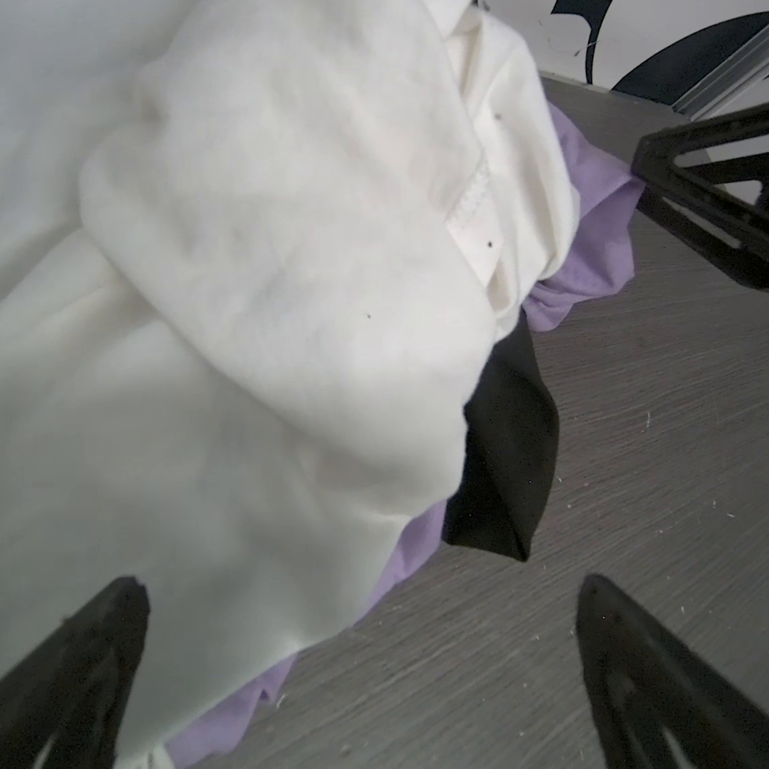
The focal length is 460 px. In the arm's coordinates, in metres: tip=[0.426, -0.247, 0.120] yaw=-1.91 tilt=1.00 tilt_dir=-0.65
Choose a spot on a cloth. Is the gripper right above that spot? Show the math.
Cloth: at (7, 155)
Where the gripper would land: (289, 606)
Error right in the image ≈ -0.091 m
Error up in the image ≈ 0.105 m
Image right, in the arm's axes = (cos(yaw), sin(yaw)) = (cos(-1.91), sin(-1.91)) = (-0.333, -0.943)
Image up, in the arm's axes = (-sin(yaw), cos(yaw)) = (0.943, -0.333)
Move = error right × image right + error up × image up = -0.091 × (-0.333, -0.943) + 0.105 × (0.943, -0.333) = (0.129, 0.051) m
Goal = tip + move = (0.426, -0.247) + (0.129, 0.051) = (0.555, -0.196) m
Distance to move = √(0.129² + 0.051²) = 0.139 m
Lined up (within 0.02 m)? 0.139 ≥ 0.02, so no
